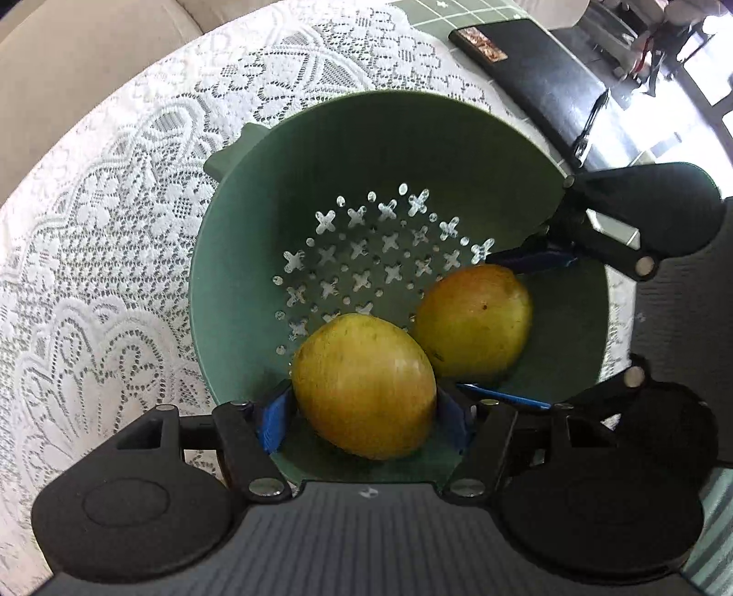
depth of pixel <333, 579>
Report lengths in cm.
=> The camera is 3.9 cm from pixel <333, 579>.
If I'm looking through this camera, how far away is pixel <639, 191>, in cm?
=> About 9.7 cm.
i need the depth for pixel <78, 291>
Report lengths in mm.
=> 190 mm or so.
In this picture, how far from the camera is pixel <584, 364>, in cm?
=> Maybe 14.6 cm.
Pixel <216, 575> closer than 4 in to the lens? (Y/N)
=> Y
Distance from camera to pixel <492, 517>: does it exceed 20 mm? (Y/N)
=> Y
